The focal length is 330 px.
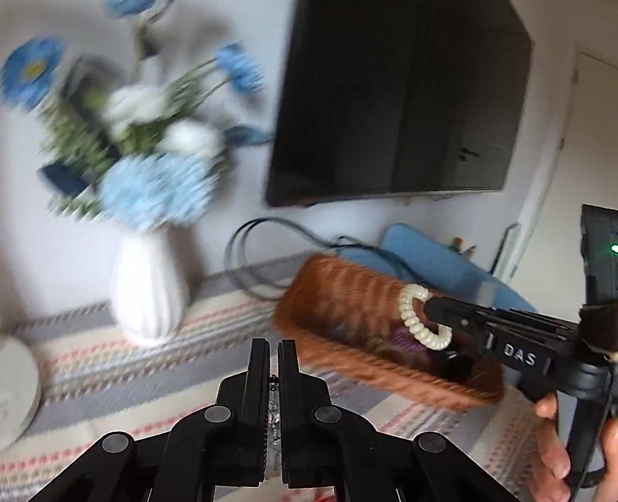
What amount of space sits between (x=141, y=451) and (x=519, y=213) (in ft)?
8.05

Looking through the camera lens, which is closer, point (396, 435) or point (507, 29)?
point (396, 435)

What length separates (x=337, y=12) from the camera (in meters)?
0.31

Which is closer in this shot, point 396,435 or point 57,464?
point 57,464

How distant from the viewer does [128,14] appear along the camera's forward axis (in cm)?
19.2

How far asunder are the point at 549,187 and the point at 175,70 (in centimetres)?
249.4

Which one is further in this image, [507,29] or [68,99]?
[507,29]

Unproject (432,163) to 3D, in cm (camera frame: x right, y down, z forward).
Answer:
(23.2, -16.2, 57.6)

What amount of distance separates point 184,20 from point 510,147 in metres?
0.99

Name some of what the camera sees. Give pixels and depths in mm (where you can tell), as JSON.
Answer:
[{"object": "hair tie", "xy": [413, 320]}, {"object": "dark wall screen", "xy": [396, 72], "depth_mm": 404}, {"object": "striped tablecloth", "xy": [95, 367], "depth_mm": 299}, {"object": "basket", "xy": [336, 312], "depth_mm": 467}]

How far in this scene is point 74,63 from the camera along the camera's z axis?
0.21 meters

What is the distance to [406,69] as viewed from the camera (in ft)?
1.36

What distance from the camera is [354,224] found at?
689mm

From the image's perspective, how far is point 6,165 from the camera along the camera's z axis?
0.23 m

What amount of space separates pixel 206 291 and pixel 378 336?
252mm

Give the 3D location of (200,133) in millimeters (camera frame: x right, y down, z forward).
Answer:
(-95, -106, 274)

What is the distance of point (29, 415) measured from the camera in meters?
0.21

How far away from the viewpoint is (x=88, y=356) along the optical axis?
30.7 centimetres
